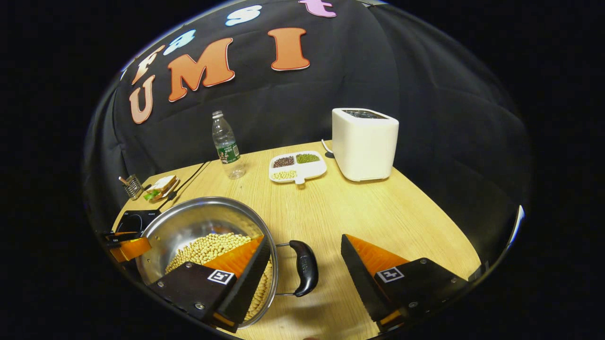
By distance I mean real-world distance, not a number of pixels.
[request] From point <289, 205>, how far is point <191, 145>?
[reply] The distance is about 62.2 centimetres.
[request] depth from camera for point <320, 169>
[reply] Maybe 36.3 centimetres.
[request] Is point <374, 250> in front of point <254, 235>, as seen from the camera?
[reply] yes
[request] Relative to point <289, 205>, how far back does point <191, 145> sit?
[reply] It's 27.7 centimetres deeper.
